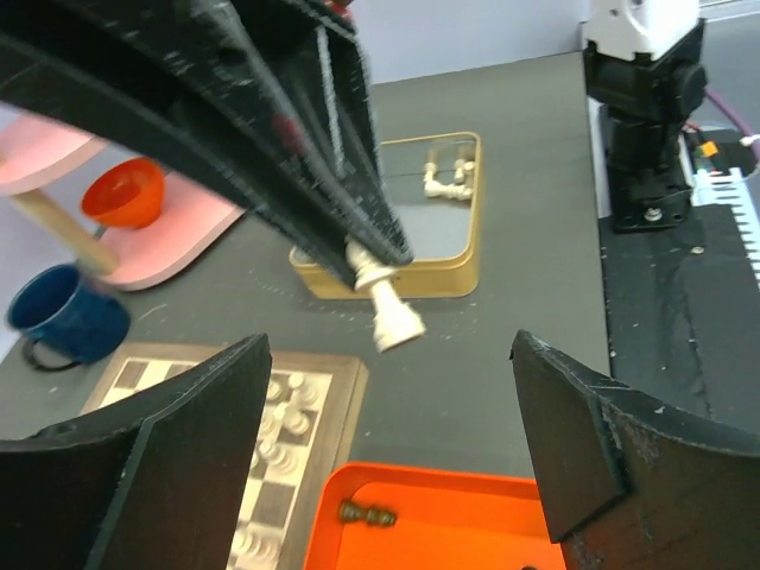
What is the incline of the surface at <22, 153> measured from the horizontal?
2°

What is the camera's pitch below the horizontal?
49°

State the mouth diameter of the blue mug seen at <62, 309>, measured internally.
8.0 cm

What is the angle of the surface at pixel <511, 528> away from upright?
86°

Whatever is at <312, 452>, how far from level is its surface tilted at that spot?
2°

